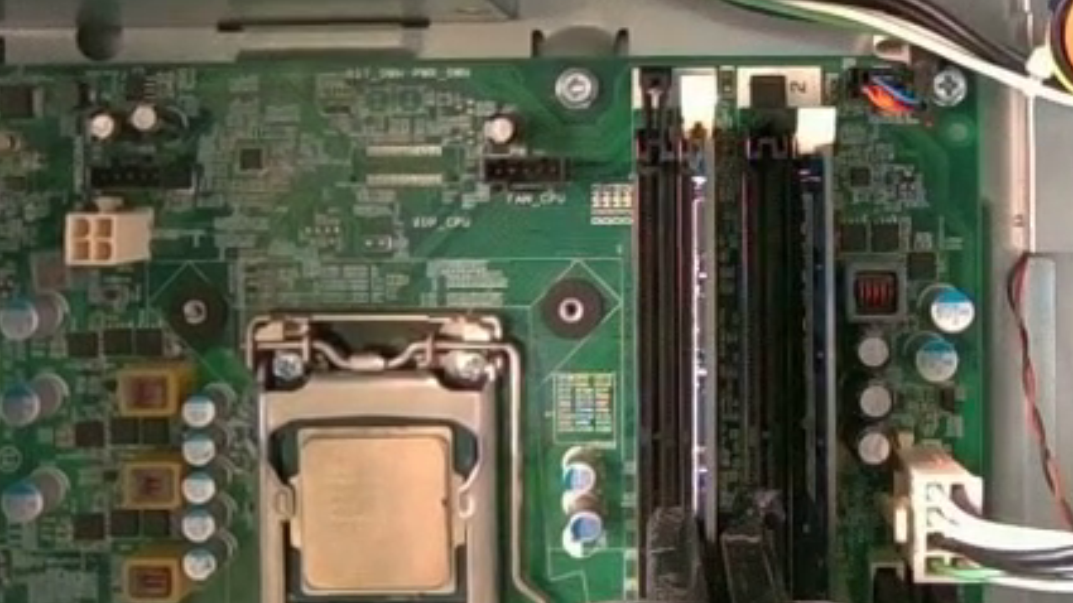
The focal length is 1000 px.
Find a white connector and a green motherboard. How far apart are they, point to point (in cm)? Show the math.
White connector: at (930, 475), depth ≈ 17.4 cm
Green motherboard: at (200, 334), depth ≈ 20.0 cm
Gap across the image ≈ 14.0 cm
Depth gap = 20.0 - 17.4 = 2.6 cm
Distance = √(gap across the image² + depth gap²) = √(14.0² + 2.6²) = 14.2 cm
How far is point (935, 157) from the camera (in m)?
0.20
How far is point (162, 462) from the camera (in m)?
0.19
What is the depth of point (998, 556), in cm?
16.2
